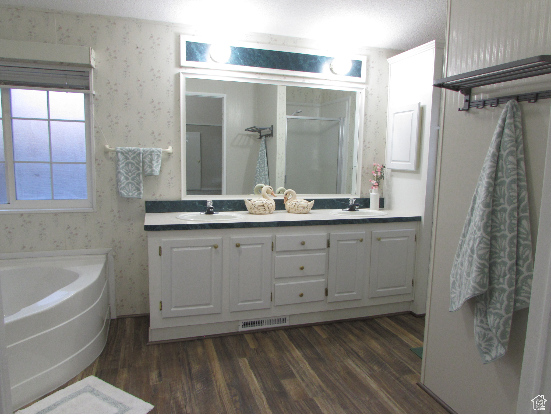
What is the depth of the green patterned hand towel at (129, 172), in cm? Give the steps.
Edge pixels: (128, 147), (129, 197)
Actual span ≈ 36.6 cm
Span in the image = √((129 − 128)² + (197 − 147)²) = 50 px
Focal length ≈ 370 px
Depth = focal length × actual span / span in the image = 370 × 36.6 / 50 = 270.8 cm
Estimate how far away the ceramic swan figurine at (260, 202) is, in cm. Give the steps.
Edge pixels: (244, 199), (273, 199)
Actual span ≈ 22.7 cm
Span in the image = 273 − 244 = 29 px
Depth = focal length × actual span / span in the image = 370 × 22.7 / 29 = 289.6 cm
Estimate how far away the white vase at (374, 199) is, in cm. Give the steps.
Edge pixels: (374, 188), (374, 209)
Actual span ≈ 18.5 cm
Span in the image = 209 − 188 = 21 px
Depth = focal length × actual span / span in the image = 370 × 18.5 / 21 = 326.0 cm
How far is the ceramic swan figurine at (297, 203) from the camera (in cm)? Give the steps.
Edge pixels: (284, 201), (314, 201)
Actual span ≈ 24.2 cm
Span in the image = 314 − 284 = 30 px
Depth = focal length × actual span / span in the image = 370 × 24.2 / 30 = 298.5 cm
